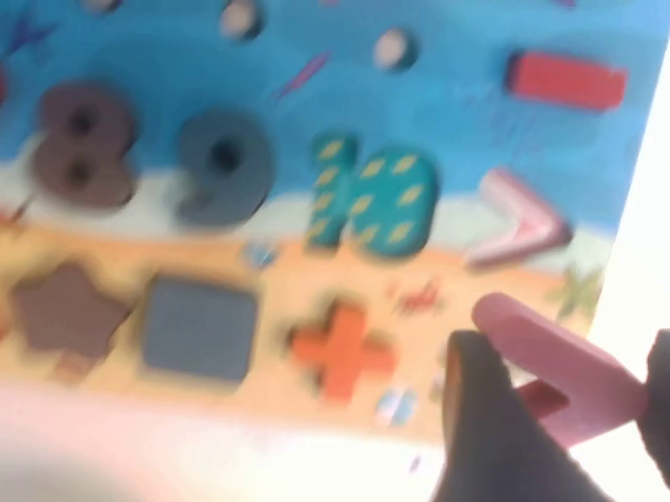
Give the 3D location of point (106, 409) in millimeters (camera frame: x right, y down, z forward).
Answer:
(-73, 50, 211)

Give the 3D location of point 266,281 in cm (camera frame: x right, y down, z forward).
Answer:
(-1.9, 0.7, 20.0)

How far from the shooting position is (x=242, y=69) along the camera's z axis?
186 mm

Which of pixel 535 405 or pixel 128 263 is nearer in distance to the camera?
pixel 535 405

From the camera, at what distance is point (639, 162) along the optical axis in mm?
202

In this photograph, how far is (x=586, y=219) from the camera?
201 millimetres

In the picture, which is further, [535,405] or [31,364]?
[31,364]

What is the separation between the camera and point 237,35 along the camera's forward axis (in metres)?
0.184

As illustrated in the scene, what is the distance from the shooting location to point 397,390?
8.35 inches

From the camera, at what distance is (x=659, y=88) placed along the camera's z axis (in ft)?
0.647

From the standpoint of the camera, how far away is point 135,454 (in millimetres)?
215

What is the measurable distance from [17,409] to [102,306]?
0.165 feet

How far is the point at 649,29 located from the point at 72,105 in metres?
0.169

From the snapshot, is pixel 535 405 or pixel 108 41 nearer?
pixel 535 405

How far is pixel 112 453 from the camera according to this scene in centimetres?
21.5

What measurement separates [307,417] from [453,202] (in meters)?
0.087

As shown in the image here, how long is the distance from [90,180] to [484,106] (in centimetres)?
11.8

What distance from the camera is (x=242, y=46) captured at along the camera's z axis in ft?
0.605

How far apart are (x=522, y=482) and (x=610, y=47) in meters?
0.160

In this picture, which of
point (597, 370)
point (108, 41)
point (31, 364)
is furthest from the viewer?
point (31, 364)

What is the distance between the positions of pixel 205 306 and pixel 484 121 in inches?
4.03

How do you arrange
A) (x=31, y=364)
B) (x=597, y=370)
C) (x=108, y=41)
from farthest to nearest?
(x=31, y=364), (x=108, y=41), (x=597, y=370)

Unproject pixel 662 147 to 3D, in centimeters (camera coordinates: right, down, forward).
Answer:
(10.6, -3.5, 20.2)
